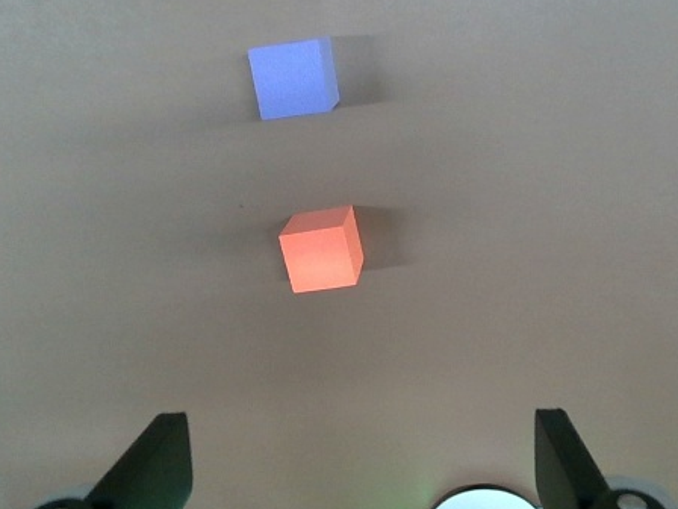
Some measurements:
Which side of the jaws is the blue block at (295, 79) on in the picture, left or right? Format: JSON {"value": "left"}
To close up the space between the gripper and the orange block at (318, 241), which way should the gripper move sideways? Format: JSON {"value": "left"}
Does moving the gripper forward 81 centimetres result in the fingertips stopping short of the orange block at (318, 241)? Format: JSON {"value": false}
